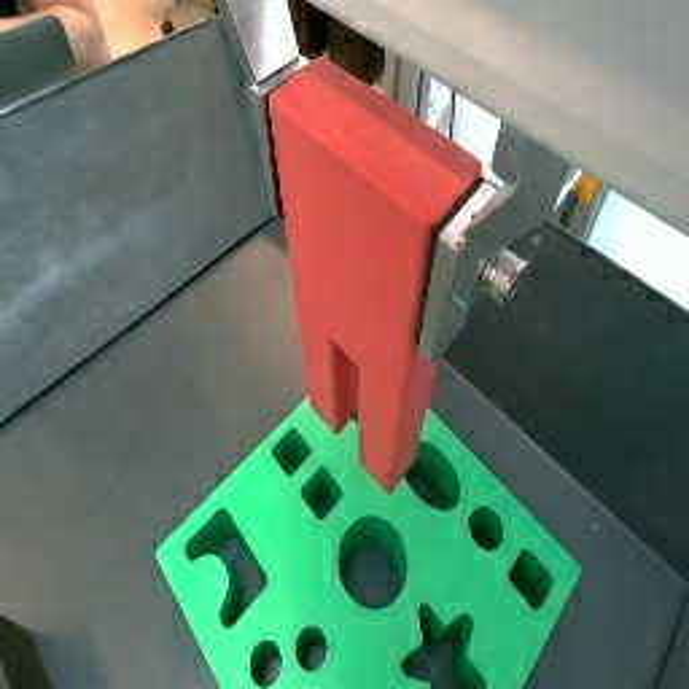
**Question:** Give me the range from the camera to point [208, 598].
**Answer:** approx. 306 millimetres

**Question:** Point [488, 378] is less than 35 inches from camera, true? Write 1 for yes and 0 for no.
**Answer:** 1

